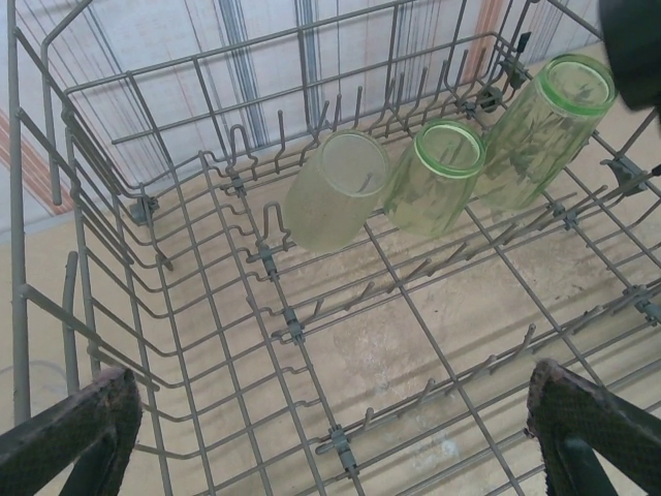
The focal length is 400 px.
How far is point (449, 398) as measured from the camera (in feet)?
1.19

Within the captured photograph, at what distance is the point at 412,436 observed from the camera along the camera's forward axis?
0.35m

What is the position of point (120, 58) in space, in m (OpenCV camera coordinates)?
(-0.211, -0.192, 0.409)

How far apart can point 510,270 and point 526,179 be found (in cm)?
9.0

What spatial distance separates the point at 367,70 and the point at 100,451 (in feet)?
1.75

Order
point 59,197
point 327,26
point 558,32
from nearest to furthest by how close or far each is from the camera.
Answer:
point 59,197, point 327,26, point 558,32

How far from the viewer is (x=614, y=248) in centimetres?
43.9

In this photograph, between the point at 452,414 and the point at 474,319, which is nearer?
the point at 452,414

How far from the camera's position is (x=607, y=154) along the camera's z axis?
0.51m

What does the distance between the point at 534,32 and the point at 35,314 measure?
0.77 m

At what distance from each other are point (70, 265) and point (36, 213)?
0.38 meters

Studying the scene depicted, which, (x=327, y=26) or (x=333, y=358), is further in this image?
(x=327, y=26)

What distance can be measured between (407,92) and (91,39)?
40.5cm

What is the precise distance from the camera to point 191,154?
1.726 ft

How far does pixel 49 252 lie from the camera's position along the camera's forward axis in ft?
1.52

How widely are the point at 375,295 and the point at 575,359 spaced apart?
7.55 inches

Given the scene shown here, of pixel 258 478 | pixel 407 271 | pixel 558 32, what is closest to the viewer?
pixel 258 478

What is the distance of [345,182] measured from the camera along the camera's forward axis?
0.986ft

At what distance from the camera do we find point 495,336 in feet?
1.28

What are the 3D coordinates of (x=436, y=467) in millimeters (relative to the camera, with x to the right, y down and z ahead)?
(92, 185, 333)

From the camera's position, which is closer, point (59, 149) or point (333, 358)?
point (333, 358)

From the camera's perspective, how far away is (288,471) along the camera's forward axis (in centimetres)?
33.3

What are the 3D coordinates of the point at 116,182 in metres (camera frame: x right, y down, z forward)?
(-0.216, -0.065, 0.412)
